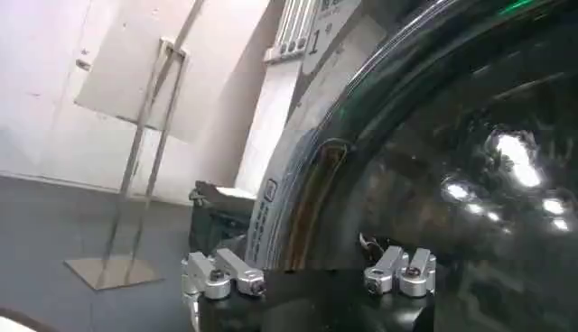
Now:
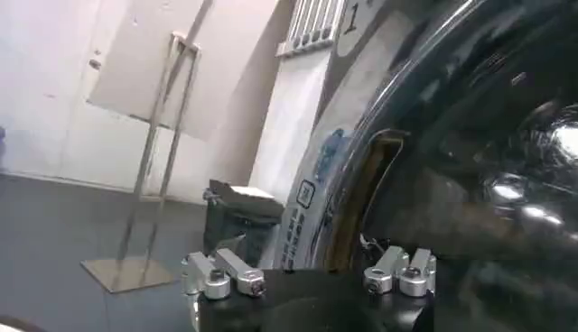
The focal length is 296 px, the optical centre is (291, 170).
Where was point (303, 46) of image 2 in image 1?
[290, 52]
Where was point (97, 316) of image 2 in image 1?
[81, 312]
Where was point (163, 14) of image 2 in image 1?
[151, 19]
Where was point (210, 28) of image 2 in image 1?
[198, 33]
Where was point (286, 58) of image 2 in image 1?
[273, 63]
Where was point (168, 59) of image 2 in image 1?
[156, 63]
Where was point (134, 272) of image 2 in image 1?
[118, 271]
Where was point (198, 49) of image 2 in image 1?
[186, 53]
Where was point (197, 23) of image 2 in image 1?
[185, 28]
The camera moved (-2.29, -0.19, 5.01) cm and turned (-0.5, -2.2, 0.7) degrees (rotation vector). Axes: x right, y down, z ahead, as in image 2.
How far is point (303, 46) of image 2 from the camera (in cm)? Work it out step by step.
Match in image 1: (290, 52)
Lens distortion: small
Corrected for the turn = (290, 52) rotated by (0.5, 2.2, -0.7) degrees = (300, 49)
Parallax in x = 300 - 303 = -3 px, too small to triangulate
Depth ~ 172.0 cm
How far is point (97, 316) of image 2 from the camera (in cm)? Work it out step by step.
Match in image 1: (81, 312)
Lens distortion: small
Corrected for the turn = (81, 312) rotated by (0.5, 2.2, -0.7) degrees = (100, 308)
Parallax in y = 308 - 316 = -8 px, too small to triangulate
Depth ~ 92.8 cm
